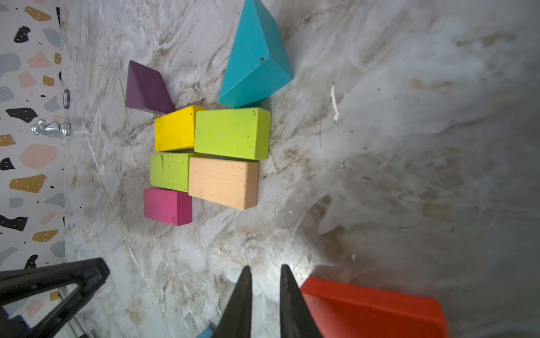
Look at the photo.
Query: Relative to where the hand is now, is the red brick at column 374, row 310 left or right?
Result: right
